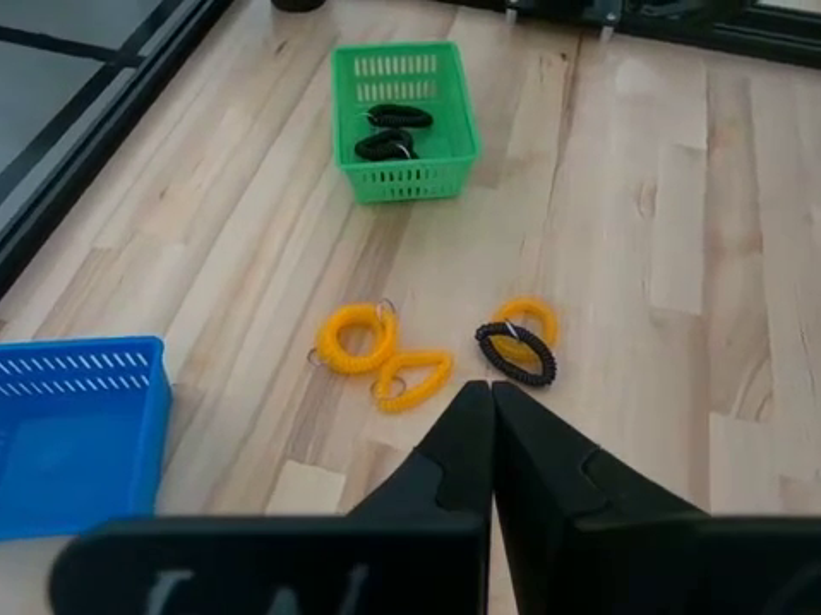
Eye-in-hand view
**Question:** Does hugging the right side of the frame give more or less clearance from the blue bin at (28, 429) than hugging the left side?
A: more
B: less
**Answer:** A: more

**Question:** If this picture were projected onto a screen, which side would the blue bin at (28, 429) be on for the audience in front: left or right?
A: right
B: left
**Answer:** B: left

